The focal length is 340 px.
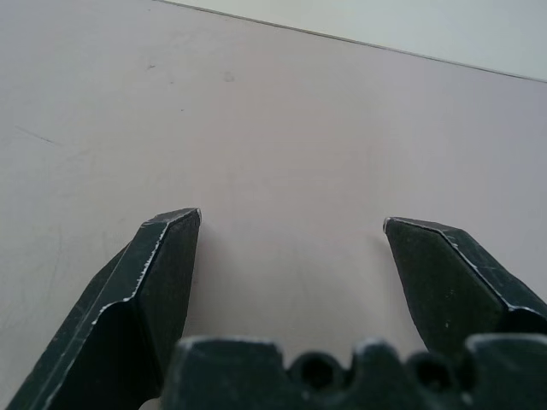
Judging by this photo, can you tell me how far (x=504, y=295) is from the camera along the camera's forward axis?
2.33 inches

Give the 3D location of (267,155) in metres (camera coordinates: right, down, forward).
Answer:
(-0.001, -0.019, 0.137)

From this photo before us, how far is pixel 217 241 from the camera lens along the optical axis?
10.9 cm

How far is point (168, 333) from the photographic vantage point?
0.225 ft

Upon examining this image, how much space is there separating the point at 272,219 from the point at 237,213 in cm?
1.2

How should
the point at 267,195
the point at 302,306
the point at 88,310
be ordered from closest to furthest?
1. the point at 88,310
2. the point at 302,306
3. the point at 267,195

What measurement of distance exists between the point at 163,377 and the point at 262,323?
1.42 inches

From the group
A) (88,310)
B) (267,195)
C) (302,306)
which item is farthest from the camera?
(267,195)

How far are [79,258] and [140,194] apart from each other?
2.8cm

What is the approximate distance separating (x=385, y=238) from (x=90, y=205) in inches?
3.97

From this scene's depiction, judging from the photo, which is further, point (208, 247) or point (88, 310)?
point (208, 247)

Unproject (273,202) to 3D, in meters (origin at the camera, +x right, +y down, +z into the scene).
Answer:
(0.001, 0.000, 0.123)

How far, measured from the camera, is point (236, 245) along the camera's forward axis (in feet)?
0.358

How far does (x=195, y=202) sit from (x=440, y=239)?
3.02 inches

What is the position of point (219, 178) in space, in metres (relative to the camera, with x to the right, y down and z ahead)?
(-0.018, -0.009, 0.125)

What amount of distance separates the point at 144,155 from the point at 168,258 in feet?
0.224

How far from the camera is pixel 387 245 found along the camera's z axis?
11.8cm

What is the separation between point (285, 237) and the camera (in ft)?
0.374

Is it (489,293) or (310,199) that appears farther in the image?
(310,199)

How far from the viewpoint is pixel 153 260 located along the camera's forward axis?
0.211 ft

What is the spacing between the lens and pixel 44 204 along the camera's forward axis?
108 mm

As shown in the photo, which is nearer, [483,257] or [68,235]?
[483,257]

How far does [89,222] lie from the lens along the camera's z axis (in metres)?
0.106
